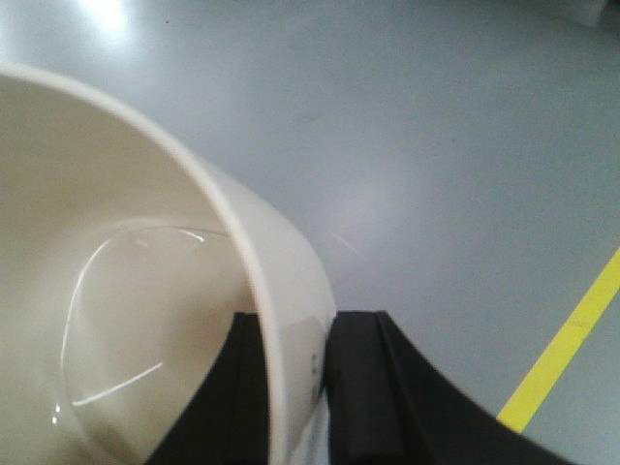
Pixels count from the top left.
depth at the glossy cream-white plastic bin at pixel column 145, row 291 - 176 millimeters
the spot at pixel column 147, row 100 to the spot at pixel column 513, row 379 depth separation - 759 millimeters
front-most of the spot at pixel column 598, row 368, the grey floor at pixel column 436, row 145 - the spot at pixel column 598, row 368
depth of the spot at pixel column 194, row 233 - 171 millimeters
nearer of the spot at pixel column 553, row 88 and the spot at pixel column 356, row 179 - the spot at pixel column 356, row 179
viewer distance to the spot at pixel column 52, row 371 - 172 millimeters
